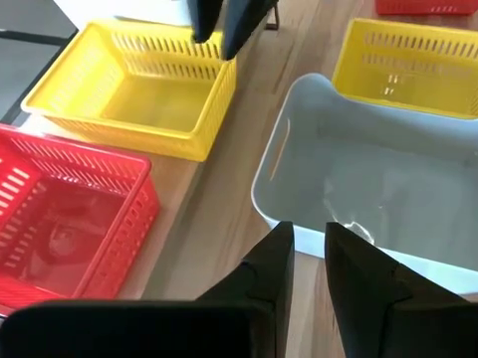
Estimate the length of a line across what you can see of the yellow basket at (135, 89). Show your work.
Physical size: about 17.3 cm
Opposite edges: (50, 68), (230, 100)
Size in pixels = sqrt((230 - 50)^2 + (100 - 68)^2) = 183 px
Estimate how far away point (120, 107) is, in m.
0.366
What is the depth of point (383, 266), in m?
0.073
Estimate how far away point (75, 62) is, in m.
0.327
